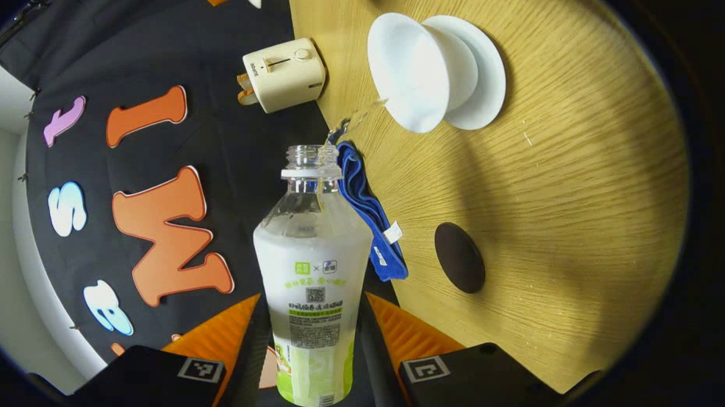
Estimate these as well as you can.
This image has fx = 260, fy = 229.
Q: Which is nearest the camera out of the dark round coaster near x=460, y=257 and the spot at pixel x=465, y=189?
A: The spot at pixel x=465, y=189
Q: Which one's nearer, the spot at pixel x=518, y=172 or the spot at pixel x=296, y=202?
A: The spot at pixel x=296, y=202
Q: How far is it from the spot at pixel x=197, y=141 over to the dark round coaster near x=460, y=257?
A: Roughly 64.5 centimeters
